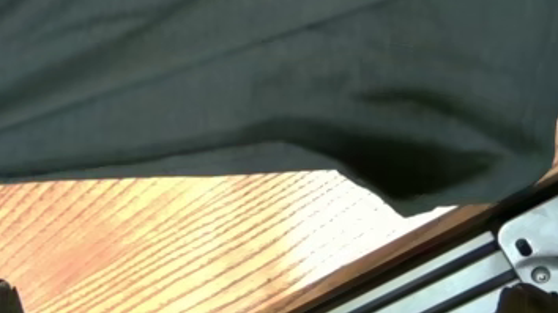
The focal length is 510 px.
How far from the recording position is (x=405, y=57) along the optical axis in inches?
10.62

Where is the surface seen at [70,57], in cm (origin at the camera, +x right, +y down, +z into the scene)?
(-11.8, -5.6, 28.1)

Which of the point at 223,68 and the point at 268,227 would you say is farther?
the point at 268,227

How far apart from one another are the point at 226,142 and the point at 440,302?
0.496 feet

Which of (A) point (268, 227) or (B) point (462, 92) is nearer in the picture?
(B) point (462, 92)

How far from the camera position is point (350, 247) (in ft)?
1.014

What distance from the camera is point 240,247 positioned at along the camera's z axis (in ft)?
1.030

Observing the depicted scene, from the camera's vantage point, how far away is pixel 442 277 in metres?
0.294

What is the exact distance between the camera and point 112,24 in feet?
0.898

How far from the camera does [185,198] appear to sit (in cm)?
30.7

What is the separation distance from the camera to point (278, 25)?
266mm

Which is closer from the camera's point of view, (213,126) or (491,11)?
(491,11)

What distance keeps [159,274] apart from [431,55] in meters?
0.208

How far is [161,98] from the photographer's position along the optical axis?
0.286 meters

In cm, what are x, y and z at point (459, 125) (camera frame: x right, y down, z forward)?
(9.6, -1.7, 27.7)

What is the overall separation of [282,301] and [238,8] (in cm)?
17.9

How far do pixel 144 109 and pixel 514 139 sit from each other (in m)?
0.204

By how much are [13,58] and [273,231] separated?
18.2cm

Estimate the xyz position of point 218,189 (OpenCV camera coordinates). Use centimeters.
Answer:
(-3.6, 1.9, 30.3)

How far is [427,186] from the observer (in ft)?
0.944

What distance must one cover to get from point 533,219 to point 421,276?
6.6 centimetres
